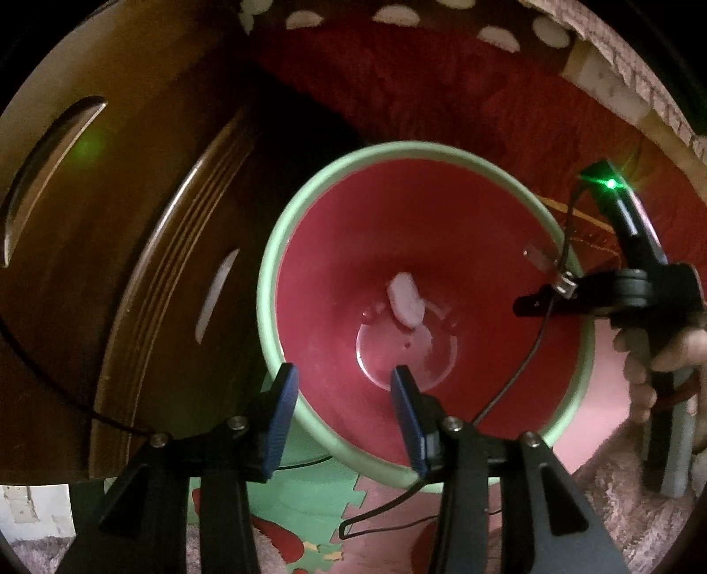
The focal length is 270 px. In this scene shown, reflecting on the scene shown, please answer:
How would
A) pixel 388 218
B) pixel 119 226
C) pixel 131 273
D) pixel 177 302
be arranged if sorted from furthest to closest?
1. pixel 388 218
2. pixel 177 302
3. pixel 131 273
4. pixel 119 226

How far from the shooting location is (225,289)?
253 mm

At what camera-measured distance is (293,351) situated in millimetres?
182

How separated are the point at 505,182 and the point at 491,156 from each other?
5.7 centimetres

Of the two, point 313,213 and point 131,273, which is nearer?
point 131,273

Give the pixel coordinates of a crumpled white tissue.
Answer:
(407, 300)

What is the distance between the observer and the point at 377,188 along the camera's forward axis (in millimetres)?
212

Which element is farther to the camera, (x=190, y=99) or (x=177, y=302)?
(x=177, y=302)

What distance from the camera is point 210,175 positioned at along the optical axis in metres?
0.186

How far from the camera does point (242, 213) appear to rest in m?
0.245

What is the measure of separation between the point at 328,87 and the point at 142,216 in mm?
200

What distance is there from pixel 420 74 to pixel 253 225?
0.222m

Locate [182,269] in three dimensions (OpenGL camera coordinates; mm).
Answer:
(-129, 26, -190)

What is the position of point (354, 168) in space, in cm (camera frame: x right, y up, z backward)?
(0.9, 10.2, -19.0)

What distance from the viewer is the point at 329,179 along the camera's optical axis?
185 millimetres

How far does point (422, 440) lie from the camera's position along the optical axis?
2.82 inches

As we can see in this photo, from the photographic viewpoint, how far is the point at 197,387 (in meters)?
0.242

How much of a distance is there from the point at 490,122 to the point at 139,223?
11.70 inches

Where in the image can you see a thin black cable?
[516,374]
